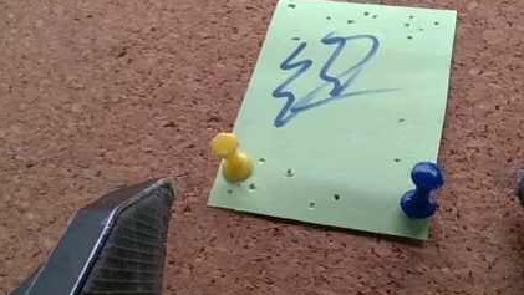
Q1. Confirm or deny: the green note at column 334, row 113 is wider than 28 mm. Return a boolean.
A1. True

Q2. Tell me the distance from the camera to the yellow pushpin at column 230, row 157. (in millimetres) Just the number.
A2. 116

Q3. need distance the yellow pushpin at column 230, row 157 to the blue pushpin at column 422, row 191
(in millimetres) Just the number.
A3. 45

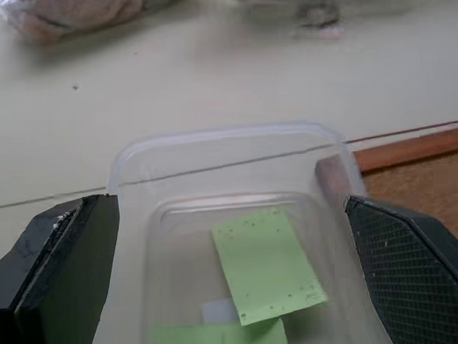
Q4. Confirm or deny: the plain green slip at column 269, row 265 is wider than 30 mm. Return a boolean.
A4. True

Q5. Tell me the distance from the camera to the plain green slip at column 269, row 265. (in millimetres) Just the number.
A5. 205

